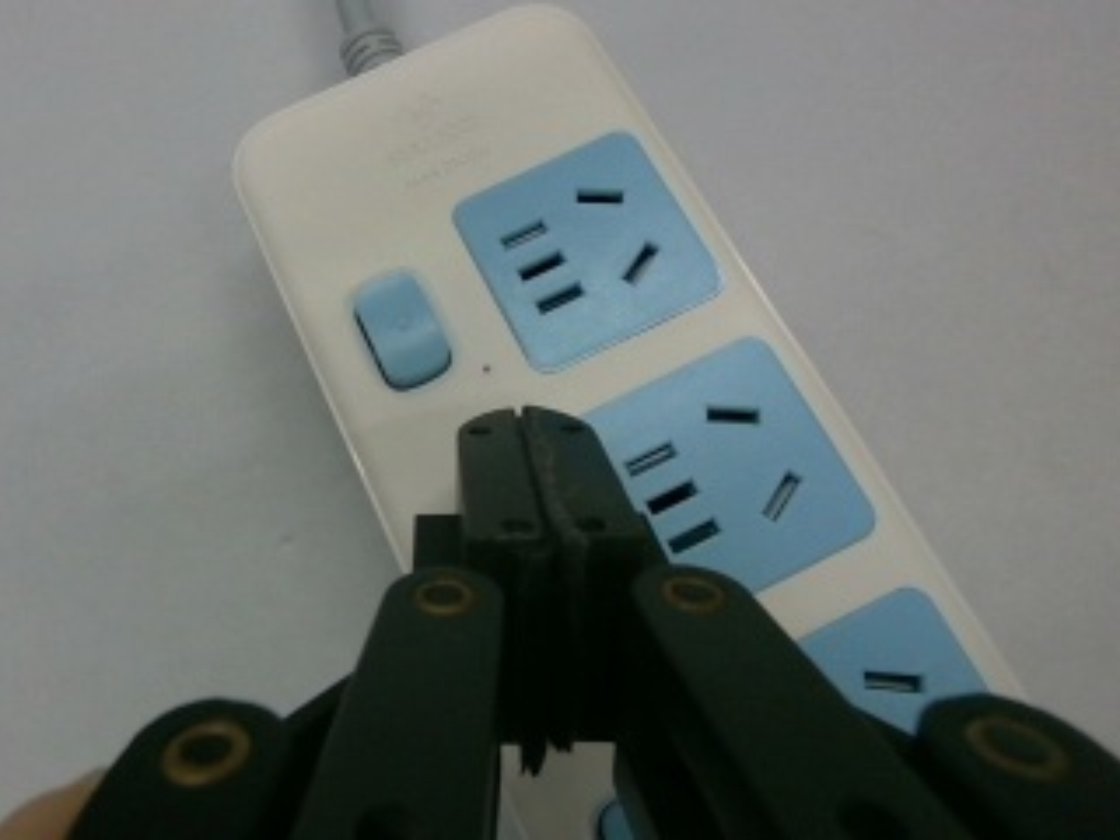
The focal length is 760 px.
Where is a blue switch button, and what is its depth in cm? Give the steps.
Pixel: (404, 337)
Endpoints: (368, 346), (431, 315)
Size in pixels = √((431 − 368)² + (346 − 315)²) = 70 px
Real size ≈ 1.1 cm
Distance = focal length × real size ÷ size in pixels = 760 × 1.1 ÷ 70 = 11.9 cm
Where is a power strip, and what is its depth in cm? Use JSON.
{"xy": [505, 264], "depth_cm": 12.4}
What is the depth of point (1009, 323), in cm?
14.7
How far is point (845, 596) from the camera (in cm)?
10.7
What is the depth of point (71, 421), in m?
0.155
